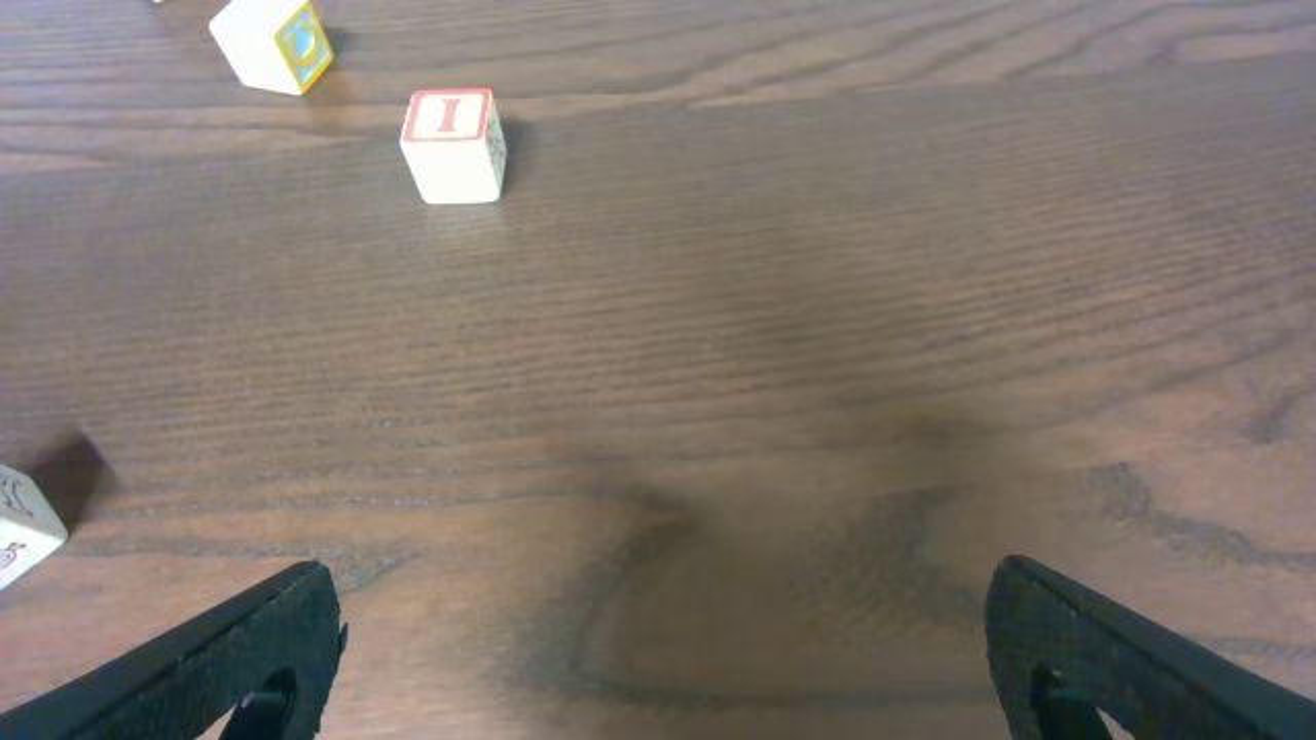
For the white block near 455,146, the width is 3.7 centimeters.
